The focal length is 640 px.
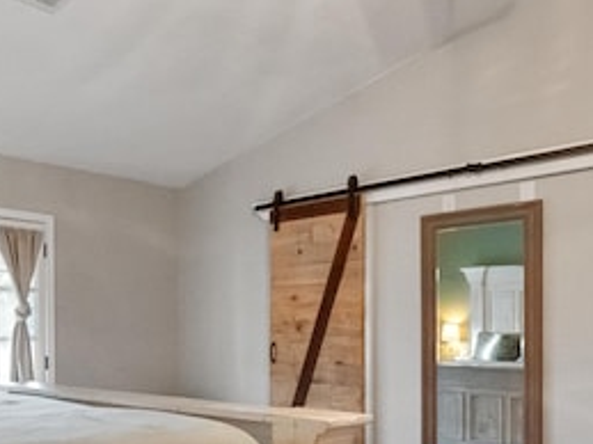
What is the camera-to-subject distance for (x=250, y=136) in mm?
4894

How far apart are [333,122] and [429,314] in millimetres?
1535

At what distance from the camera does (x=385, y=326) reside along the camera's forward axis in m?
4.19

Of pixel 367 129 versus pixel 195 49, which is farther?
pixel 367 129

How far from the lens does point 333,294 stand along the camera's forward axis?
4406 millimetres

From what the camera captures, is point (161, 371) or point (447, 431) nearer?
point (447, 431)

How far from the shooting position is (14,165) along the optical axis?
450cm

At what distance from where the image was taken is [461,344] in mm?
3926

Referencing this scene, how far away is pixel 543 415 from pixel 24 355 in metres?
3.40

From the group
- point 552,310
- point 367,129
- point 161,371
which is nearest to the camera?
point 552,310

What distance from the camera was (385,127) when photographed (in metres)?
4.35

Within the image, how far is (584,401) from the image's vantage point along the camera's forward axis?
11.1 ft

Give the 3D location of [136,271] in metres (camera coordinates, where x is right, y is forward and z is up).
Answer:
(-1.33, 5.25, -0.42)

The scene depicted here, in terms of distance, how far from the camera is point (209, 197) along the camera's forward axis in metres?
5.36

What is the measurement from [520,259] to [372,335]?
3.55ft

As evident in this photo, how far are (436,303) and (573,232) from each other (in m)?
0.90

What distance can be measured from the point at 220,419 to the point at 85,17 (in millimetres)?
2232

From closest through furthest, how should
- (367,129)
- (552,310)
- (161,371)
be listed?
1. (552,310)
2. (367,129)
3. (161,371)

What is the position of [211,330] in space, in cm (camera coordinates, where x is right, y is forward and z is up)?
(-71, 525, -92)

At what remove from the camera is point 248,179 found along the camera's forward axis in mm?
5090

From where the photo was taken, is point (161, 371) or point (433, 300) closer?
point (433, 300)

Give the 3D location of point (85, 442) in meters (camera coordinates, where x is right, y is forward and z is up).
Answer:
(-0.56, 1.64, -0.59)

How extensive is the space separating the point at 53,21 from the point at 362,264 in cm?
234
